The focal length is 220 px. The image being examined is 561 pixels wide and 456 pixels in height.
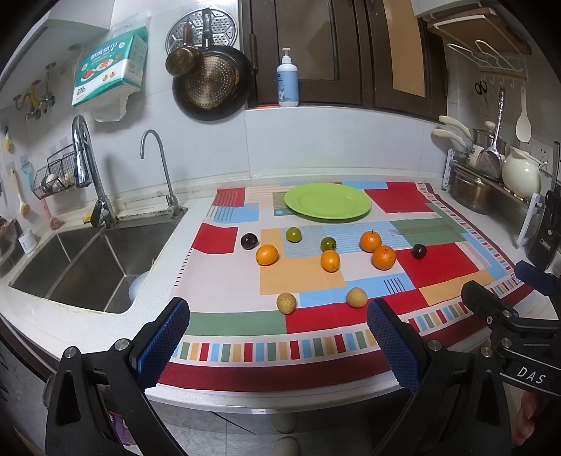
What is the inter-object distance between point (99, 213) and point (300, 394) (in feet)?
2.222

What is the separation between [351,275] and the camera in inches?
12.50

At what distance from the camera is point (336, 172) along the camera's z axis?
61.8 cm

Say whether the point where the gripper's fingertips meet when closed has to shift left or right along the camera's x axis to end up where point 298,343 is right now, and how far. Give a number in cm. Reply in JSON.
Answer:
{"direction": "right", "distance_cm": 2.4}

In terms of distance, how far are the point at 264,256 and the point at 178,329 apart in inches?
9.93

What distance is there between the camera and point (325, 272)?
0.330 m

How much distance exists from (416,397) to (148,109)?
0.743 meters

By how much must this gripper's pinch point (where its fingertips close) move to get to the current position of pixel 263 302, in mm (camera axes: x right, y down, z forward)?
(-20, 53, 155)

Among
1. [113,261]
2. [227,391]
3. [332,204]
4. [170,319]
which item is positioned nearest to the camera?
[170,319]

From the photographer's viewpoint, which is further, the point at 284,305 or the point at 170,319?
the point at 284,305

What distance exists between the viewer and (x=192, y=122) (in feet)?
1.696

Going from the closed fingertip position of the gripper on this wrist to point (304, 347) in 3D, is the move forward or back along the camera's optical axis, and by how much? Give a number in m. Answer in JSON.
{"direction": "forward", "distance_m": 0.094}

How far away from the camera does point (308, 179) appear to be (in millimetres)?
620

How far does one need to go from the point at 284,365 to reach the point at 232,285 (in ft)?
0.486

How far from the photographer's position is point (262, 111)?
51.7 centimetres

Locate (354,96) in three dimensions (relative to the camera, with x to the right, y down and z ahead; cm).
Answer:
(24.3, -45.2, 54.8)

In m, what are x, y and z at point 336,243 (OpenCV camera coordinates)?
(0.100, 0.009, 0.364)

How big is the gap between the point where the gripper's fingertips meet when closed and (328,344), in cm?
14.2

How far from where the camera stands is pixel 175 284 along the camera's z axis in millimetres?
300

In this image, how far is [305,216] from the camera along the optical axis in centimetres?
48.8

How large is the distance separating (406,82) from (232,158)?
2.202 feet

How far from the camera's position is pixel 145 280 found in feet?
1.067

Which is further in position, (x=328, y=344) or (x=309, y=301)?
(x=309, y=301)

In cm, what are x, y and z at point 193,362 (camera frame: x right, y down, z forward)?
(-9.9, 14.5, 20.7)

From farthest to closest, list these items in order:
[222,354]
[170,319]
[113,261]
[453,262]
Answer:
[113,261] > [453,262] > [222,354] > [170,319]

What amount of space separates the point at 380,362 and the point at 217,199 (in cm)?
53.1

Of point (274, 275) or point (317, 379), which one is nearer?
point (317, 379)
